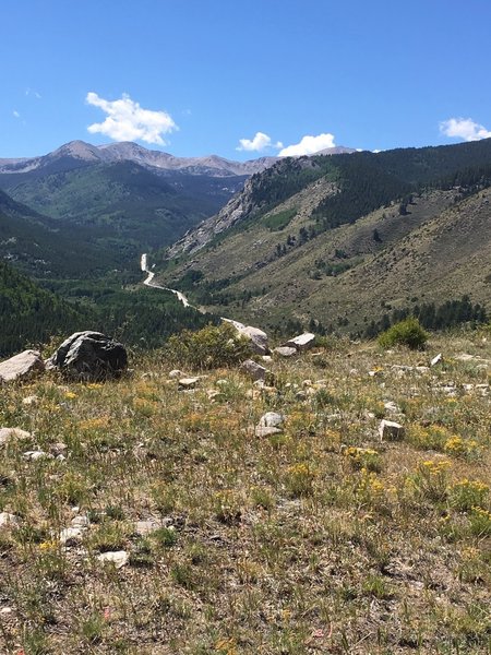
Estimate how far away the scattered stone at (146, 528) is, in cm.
691.0
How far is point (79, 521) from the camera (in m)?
6.969
